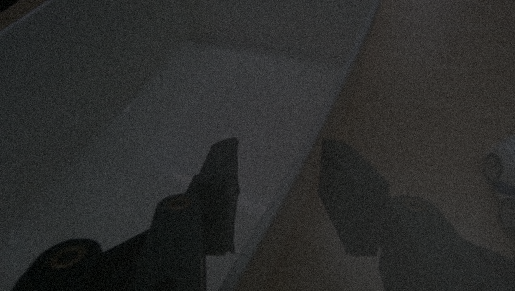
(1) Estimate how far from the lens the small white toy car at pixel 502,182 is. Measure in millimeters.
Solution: 137mm
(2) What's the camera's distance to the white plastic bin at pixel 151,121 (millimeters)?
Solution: 226mm
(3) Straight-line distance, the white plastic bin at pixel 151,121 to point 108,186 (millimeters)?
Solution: 62mm
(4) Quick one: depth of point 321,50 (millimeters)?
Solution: 228mm
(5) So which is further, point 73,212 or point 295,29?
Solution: point 295,29
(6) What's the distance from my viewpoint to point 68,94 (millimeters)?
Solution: 198mm
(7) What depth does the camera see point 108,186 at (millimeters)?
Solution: 196mm
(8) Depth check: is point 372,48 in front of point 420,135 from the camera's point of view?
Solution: no
